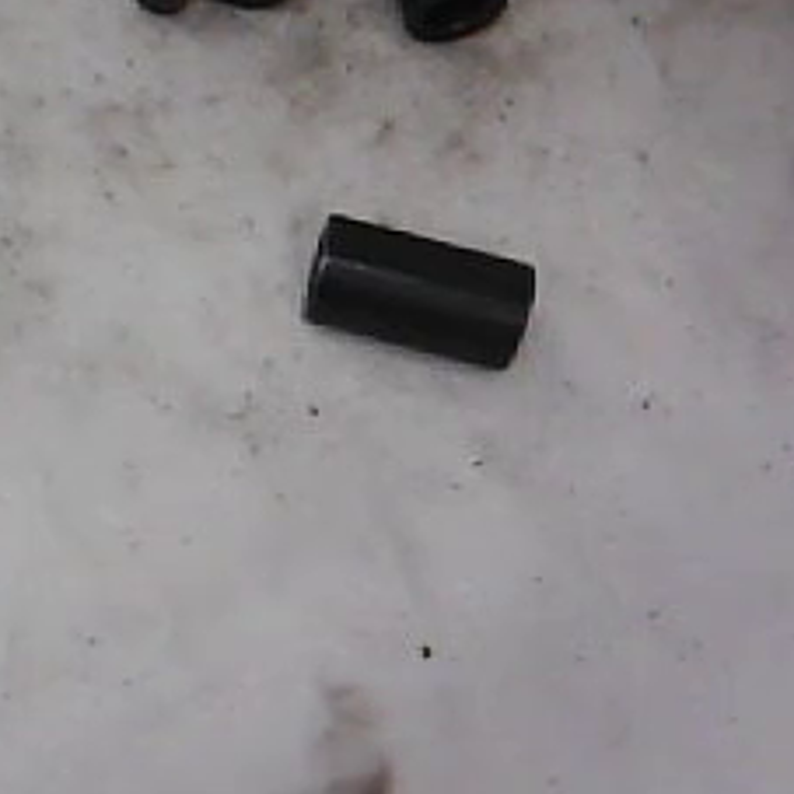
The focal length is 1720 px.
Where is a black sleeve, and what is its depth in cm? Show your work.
Location: (421, 292)
Opposite edges: (314, 265), (527, 322)
Apparent size = √((527 − 314)² + (322 − 265)²) = 220 px
Physical size ≈ 3.4 cm
Distance = focal length × physical size / apparent size = 1720 × 3.4 / 220 = 26.6 cm
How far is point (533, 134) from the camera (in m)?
0.29
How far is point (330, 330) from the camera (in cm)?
27.8
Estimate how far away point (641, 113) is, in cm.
29.9
